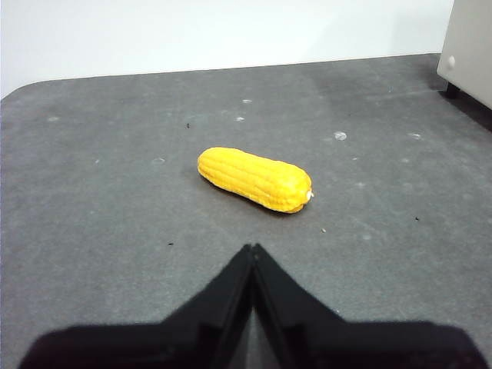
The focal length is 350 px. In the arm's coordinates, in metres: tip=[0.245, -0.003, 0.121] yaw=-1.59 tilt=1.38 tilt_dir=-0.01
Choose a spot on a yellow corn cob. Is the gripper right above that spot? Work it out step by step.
Yellow corn cob: pixel (277, 184)
Where the gripper would land: below the image
Gap right in the image ≈ 0.020 m
Gap up in the image ≈ 0.169 m
Image right, in the arm's axes = (cos(yaw), sin(yaw)) = (cos(-1.59), sin(-1.59)) = (-0.019, -1.000)
Image up, in the arm's axes = (-sin(yaw), cos(yaw)) = (1.000, -0.019)
Move = gap right × image right + gap up × image up = 0.020 × (-0.019, -1.000) + 0.169 × (1.000, -0.019) = (0.169, -0.023) m
New position = tip + move = (0.245, -0.003) + (0.169, -0.023) = (0.414, -0.026) m
Distance to move = √(0.169² + (-0.023)²) = 0.171 m
Lined up (within 0.02 m)? 0.171 ≥ 0.02, so no
